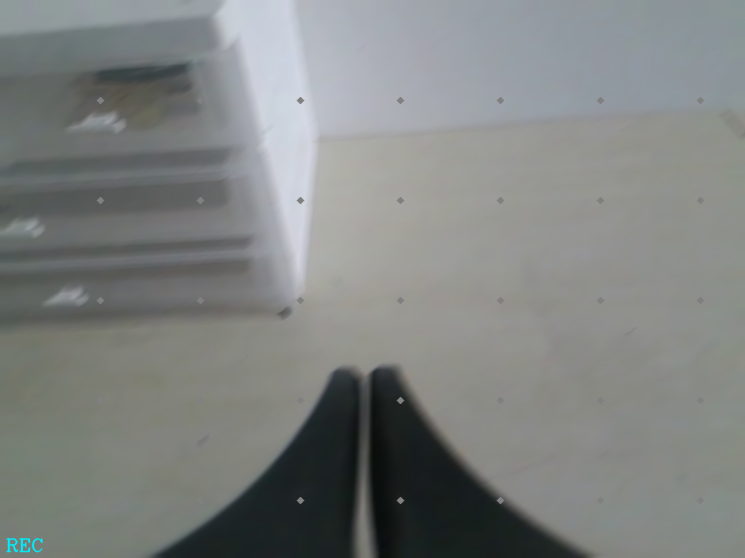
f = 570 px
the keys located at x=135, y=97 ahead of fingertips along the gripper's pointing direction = 252 millimeters
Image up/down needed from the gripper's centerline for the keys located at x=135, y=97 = up
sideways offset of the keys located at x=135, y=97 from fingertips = 135 millimeters to the left
